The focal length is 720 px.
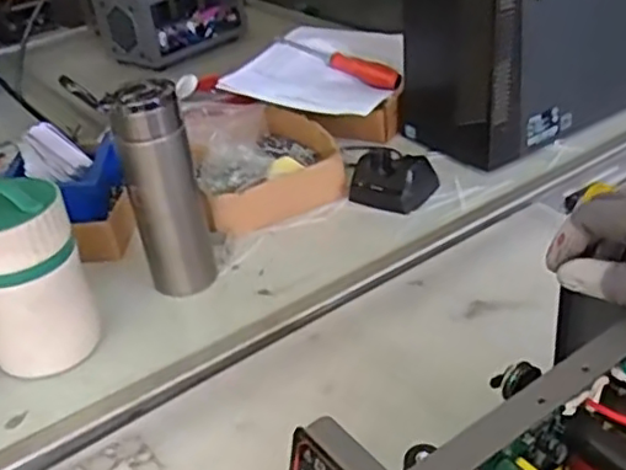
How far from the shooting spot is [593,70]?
1.180 m

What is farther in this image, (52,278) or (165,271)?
(165,271)

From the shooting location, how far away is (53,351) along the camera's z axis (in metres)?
0.636

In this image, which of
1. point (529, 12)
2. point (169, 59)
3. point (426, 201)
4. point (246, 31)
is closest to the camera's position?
point (426, 201)

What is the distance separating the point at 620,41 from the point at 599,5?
3.83 inches

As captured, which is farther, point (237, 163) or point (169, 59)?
point (169, 59)

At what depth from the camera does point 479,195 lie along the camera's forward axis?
82.7 centimetres

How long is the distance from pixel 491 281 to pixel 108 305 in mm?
372

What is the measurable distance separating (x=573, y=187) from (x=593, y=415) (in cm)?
53.8

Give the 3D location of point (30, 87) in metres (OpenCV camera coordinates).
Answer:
(-0.530, -0.276, 1.379)

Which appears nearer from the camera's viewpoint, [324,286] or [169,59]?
[324,286]

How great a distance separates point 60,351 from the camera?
0.641m

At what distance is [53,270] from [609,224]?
43.7cm

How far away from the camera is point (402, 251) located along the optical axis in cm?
76.0

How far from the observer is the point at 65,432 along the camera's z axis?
595mm

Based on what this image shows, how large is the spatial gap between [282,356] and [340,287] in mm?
115

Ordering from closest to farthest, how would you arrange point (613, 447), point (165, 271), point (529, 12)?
point (613, 447) < point (165, 271) < point (529, 12)

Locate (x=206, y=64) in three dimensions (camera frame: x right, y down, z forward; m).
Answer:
(-0.209, -0.334, 1.427)

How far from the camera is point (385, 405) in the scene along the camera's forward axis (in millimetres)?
574

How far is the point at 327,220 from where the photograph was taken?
0.838 metres

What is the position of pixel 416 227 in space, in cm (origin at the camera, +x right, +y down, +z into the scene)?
(11.5, -0.9, 80.3)

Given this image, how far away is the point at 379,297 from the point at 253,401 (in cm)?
16.6

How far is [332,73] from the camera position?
1.055 meters
